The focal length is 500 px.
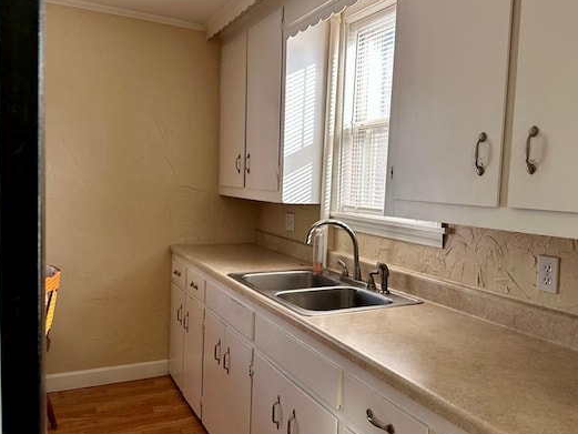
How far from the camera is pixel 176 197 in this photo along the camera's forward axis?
11.5 feet

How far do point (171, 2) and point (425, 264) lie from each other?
7.24 feet

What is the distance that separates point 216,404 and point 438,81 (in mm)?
1906

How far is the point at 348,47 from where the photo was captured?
2.58m

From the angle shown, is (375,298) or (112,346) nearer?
(375,298)

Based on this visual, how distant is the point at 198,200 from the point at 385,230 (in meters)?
1.68

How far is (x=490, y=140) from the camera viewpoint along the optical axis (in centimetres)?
132

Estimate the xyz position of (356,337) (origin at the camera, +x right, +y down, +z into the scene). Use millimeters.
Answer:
(204, 363, 1489)

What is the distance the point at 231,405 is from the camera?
235 cm

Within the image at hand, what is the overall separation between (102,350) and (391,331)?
8.07ft

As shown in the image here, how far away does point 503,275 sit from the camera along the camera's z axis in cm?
168

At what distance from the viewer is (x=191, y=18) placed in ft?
11.0

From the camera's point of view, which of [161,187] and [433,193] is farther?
[161,187]

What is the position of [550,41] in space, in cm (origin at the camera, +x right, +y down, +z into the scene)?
(62, -42, 116)

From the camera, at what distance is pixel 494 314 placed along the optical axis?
1.68 m

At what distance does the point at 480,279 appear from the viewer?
177cm

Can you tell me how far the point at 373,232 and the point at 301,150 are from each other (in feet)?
2.00

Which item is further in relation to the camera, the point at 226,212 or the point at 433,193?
the point at 226,212

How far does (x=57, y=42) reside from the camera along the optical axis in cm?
312

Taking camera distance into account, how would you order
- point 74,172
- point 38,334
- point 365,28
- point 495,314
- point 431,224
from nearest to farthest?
point 38,334 → point 495,314 → point 431,224 → point 365,28 → point 74,172

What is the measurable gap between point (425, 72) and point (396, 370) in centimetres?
90

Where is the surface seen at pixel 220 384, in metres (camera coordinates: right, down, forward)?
(-0.34, 0.83, 2.50)

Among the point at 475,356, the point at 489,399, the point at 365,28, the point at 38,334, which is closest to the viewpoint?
the point at 38,334
